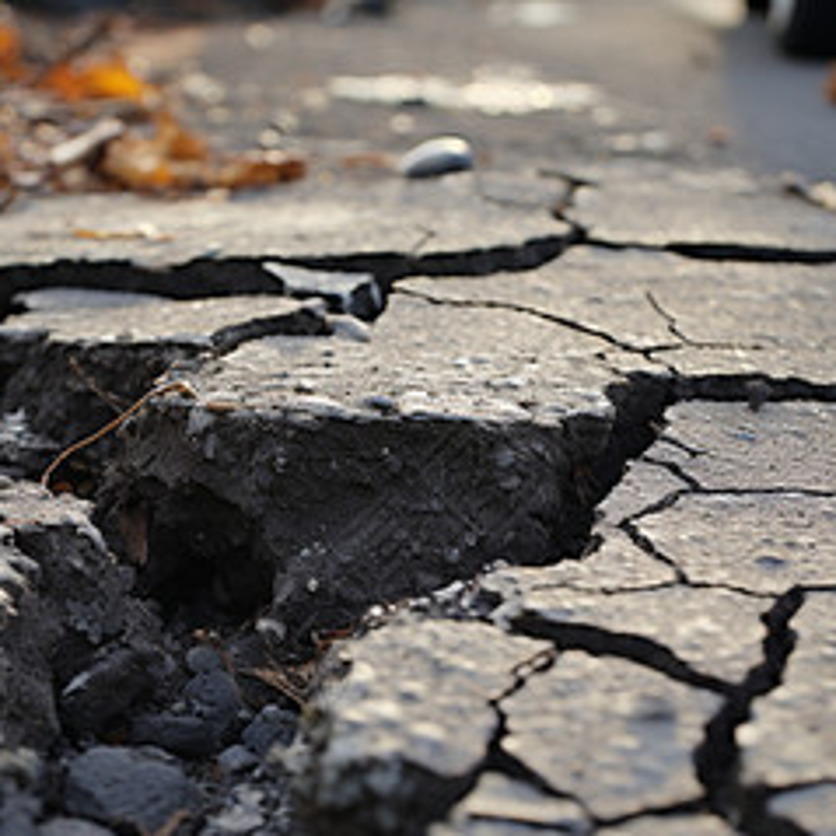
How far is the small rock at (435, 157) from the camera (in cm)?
171.7
